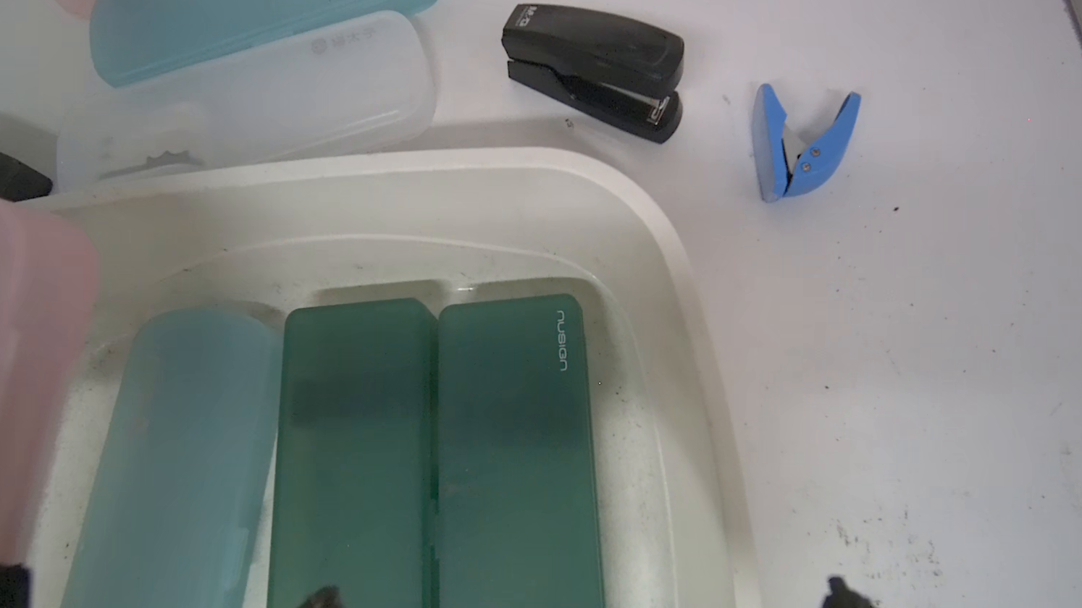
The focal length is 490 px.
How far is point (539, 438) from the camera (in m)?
0.222
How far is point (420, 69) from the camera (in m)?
0.288
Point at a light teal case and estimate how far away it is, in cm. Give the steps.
Pixel: (162, 510)
Opposite edges: (81, 529), (249, 574)
Span in the image = √((249 − 81)² + (574 − 529)²) = 174 px
Actual span ≈ 8.2 cm
Distance = focal length × actual span ÷ span in the image = 490 × 8.2 ÷ 174 = 23.1 cm
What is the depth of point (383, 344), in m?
0.235
